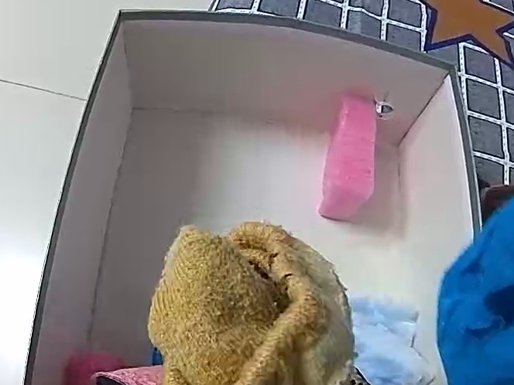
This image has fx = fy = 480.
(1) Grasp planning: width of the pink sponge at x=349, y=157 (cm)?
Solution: 3.3 cm
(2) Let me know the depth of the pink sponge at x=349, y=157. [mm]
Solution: 290 mm
